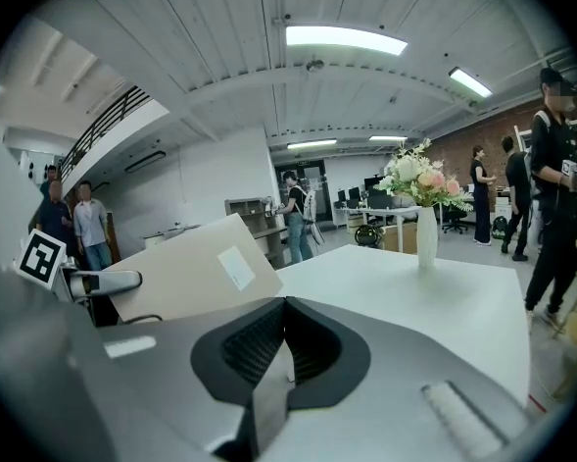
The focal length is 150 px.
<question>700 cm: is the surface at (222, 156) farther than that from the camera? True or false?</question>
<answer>false</answer>
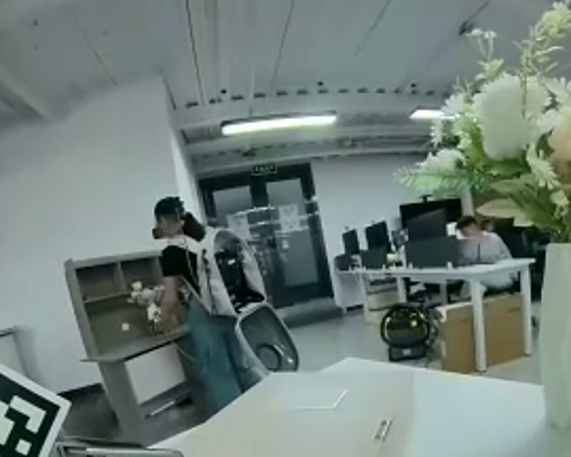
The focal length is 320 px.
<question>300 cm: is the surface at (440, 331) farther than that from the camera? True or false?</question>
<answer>false</answer>
